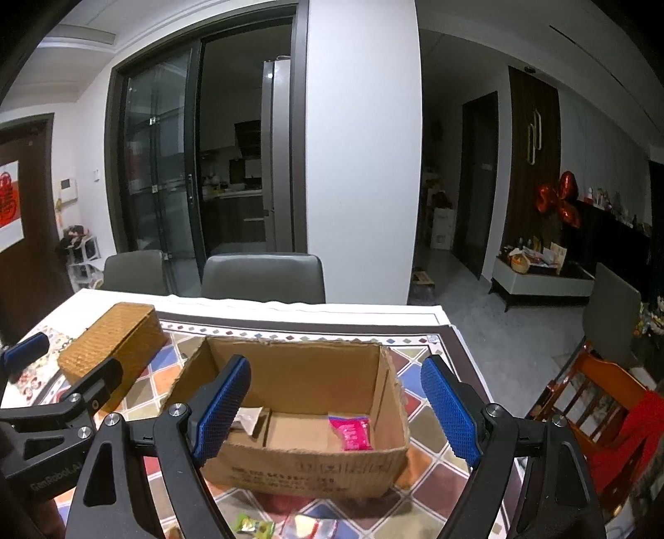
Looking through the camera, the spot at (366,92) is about 1.00 meters away.
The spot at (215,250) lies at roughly 3.12 meters from the camera.
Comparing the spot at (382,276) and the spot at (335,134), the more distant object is the spot at (382,276).
